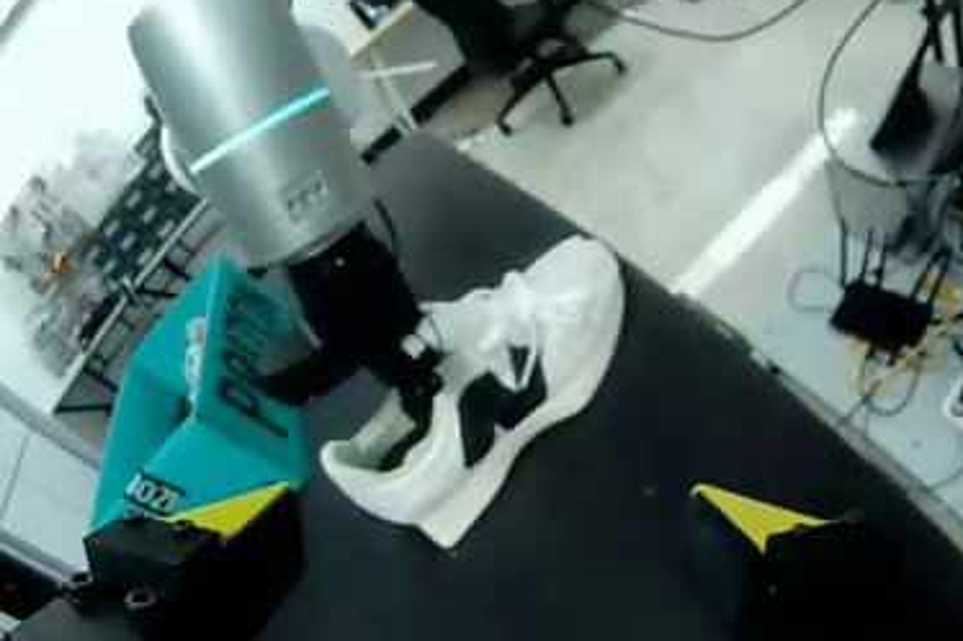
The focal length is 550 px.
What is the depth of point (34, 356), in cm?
272.0
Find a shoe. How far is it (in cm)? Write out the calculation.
Position in the image: (526, 343)
Opposite edges: (365, 507), (606, 250)
Apparent span = √((606 − 365)² + (507 − 250)²) = 352 px
Physical span ≈ 27.4 cm
Depth = focal length × physical span ÷ apparent span = 550 × 27.4 ÷ 352 = 42.8 cm
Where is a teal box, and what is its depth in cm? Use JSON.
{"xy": [240, 441], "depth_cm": 50.7}
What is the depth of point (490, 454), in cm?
39.5
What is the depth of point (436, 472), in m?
0.369
